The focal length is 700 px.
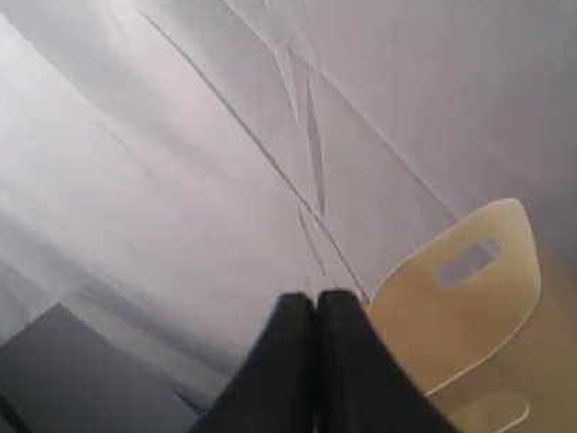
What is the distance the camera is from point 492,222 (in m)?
0.661

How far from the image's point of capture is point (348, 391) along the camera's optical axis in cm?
8.5

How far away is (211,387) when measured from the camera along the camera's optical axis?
1.186 meters

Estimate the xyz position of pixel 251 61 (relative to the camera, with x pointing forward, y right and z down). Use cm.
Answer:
(81.7, -4.5, -18.4)

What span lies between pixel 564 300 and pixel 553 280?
1.6cm

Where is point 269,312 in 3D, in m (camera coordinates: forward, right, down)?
(0.990, -0.026, 0.132)

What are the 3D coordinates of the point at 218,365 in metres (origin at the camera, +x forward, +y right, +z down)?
(1.119, -0.108, 0.231)

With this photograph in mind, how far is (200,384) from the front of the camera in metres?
1.196

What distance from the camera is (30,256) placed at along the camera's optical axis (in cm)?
107.8

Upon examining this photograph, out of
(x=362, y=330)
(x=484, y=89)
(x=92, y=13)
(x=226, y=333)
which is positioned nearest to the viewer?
(x=362, y=330)

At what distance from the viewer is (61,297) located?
112.2 centimetres

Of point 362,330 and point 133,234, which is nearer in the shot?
point 362,330

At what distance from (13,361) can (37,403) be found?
0.353 feet

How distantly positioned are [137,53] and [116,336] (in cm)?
50.3

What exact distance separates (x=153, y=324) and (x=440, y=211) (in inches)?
19.53

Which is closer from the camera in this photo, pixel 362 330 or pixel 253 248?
pixel 362 330

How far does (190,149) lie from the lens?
0.899 metres

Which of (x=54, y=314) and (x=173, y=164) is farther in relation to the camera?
(x=54, y=314)

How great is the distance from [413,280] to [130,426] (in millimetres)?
865

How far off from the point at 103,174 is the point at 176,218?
114 mm

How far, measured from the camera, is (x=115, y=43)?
852 millimetres

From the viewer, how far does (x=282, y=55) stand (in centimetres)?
80.2

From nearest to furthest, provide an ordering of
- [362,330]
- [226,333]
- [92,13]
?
[362,330], [92,13], [226,333]
